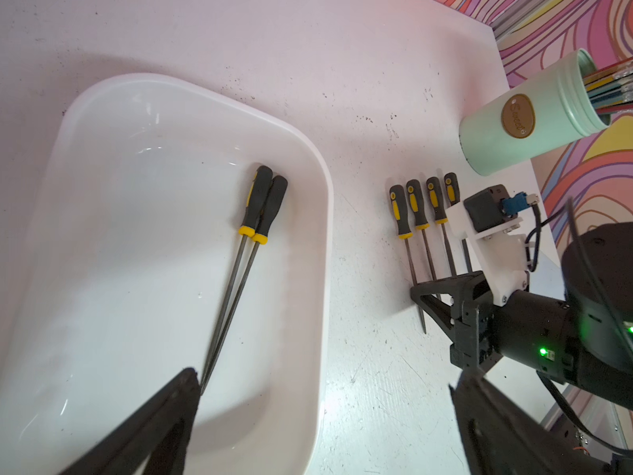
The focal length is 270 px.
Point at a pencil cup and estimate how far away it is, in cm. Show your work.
Location: (542, 116)
Endpoints: (519, 85), (547, 151)
Apparent size = √((547 − 519)² + (151 − 85)²) = 72 px
Physical size ≈ 9.5 cm
Distance = focal length × physical size / apparent size = 270 × 9.5 / 72 = 35.6 cm
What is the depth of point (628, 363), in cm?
15.6
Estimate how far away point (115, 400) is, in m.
0.177
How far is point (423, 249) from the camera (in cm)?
35.5
